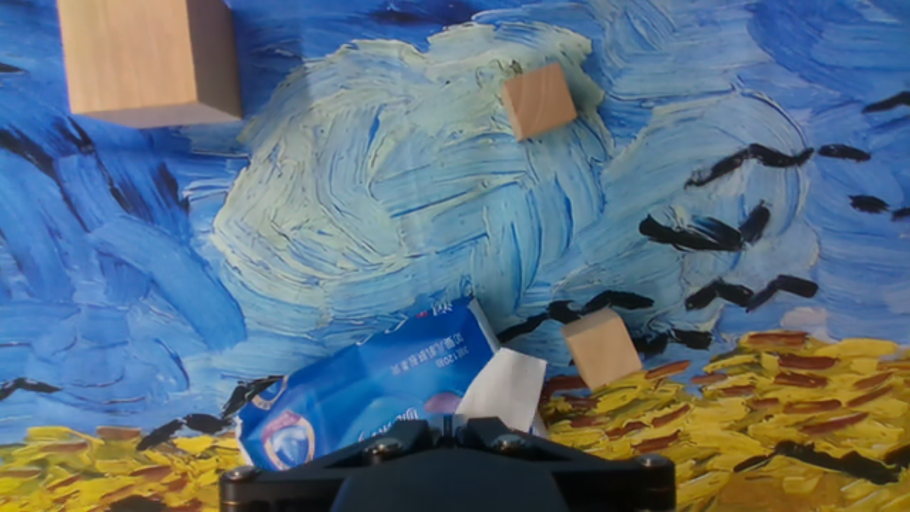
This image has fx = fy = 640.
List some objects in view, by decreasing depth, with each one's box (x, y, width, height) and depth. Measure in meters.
- wooden block: [562, 309, 79, 81], 0.332 m
- wooden block: [502, 63, 75, 78], 0.324 m
- blue tissue pack: [237, 299, 262, 172], 0.315 m
- wooden block: [58, 0, 184, 128], 0.293 m

